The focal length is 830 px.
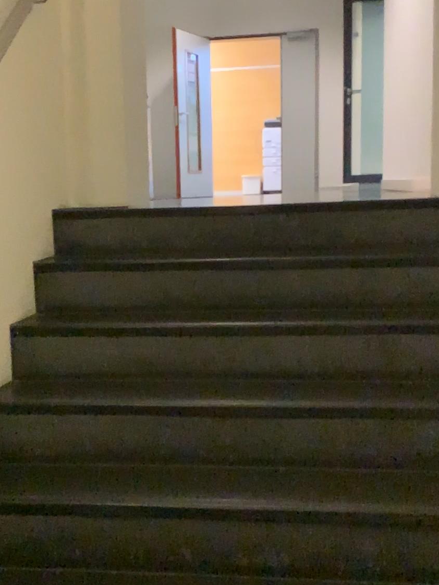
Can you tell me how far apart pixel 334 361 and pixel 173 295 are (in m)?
0.55

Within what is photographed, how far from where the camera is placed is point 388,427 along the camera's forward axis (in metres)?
2.16

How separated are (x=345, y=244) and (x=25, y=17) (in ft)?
4.09

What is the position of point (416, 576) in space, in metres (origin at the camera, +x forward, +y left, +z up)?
(1.85, -0.43, -0.62)

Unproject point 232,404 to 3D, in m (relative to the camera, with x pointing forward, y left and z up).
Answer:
(2.26, -0.03, -0.30)

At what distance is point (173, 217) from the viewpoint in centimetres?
292

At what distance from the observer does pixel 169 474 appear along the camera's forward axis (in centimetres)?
212

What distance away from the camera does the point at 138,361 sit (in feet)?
7.90

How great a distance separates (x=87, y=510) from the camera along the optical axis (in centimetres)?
196

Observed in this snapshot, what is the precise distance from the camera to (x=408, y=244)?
272 centimetres

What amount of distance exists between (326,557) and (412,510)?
219 mm

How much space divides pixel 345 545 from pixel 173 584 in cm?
40

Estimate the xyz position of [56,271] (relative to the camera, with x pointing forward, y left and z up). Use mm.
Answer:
(2752, 546, 70)

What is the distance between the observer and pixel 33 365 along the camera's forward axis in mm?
2412

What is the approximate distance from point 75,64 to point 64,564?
6.58ft

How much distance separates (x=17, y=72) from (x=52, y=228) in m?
0.58

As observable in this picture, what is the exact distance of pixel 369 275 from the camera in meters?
2.62

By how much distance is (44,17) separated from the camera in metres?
2.81
